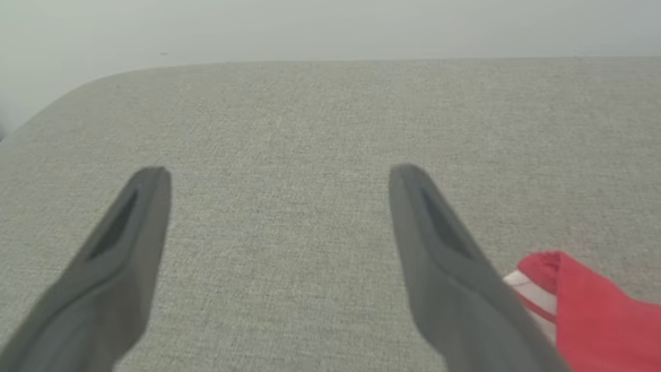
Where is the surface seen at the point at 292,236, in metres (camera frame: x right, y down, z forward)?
(-0.020, 0.026, 0.291)

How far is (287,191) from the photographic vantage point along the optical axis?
0.32m

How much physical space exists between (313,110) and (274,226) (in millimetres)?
133

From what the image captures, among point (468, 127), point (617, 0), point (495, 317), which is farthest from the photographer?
point (617, 0)

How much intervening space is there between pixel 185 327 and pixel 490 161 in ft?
0.63

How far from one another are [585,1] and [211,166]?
0.47 m

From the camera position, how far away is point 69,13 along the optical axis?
729 millimetres

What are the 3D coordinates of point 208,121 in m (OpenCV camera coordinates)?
(-0.091, -0.049, 0.407)

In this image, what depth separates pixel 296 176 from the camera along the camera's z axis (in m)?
0.33

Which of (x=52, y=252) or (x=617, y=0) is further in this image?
(x=617, y=0)

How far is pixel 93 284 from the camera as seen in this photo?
78 mm

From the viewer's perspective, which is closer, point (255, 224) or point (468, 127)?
point (255, 224)

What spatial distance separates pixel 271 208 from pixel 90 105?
0.25 m

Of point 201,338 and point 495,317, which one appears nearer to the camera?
point 495,317

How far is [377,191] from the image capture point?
0.31m

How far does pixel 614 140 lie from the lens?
33.3 cm

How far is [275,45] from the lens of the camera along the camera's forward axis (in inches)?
27.49

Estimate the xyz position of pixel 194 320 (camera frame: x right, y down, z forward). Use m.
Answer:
(-0.062, 0.061, 0.254)

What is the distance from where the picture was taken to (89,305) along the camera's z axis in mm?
76

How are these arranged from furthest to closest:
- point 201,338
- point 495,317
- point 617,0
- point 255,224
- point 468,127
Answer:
point 617,0
point 468,127
point 255,224
point 201,338
point 495,317

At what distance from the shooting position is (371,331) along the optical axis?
0.790 feet

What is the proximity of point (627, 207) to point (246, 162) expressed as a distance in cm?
21.5

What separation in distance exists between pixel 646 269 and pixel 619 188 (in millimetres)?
59
